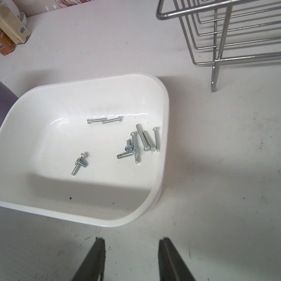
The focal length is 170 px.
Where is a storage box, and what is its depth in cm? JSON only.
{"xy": [165, 104], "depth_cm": 17.2}
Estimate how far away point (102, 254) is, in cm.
8.9
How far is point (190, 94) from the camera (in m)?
0.25
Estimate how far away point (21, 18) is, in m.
0.51
